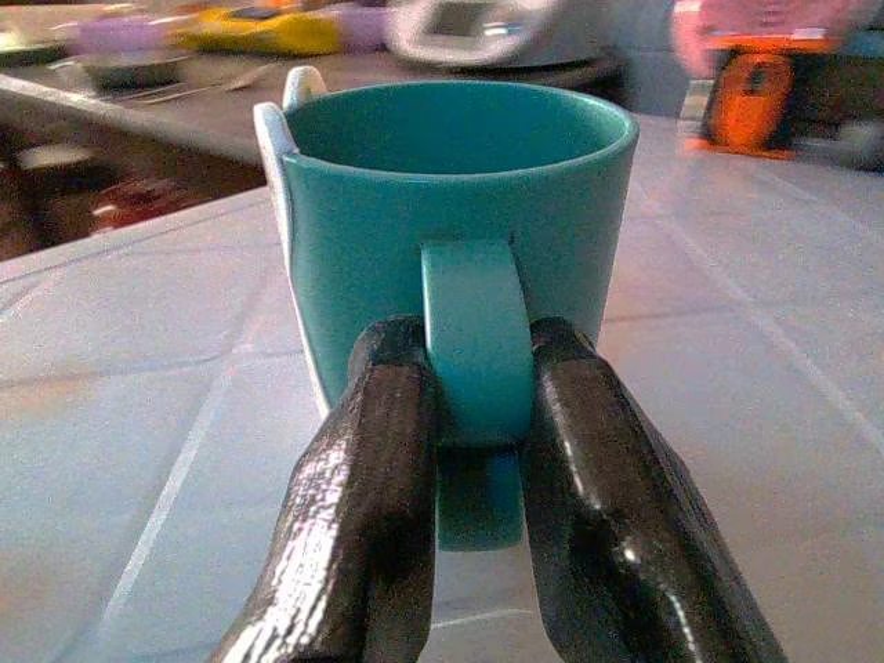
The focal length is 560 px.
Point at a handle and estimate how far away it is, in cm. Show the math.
Location: (474, 303)
Edges: (427, 347), (529, 338)
Size in pixels = sqrt((529 - 427)^2 + (347 - 338)^2) = 102 px
True size ≈ 1.4 cm
Depth = focal length * true size / size in pixels = 560 * 1.4 / 102 = 7.7 cm
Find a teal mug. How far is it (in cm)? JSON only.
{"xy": [459, 203], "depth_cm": 9.0}
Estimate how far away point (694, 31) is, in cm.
47.8
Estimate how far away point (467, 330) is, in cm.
7.9
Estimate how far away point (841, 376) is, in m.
0.205
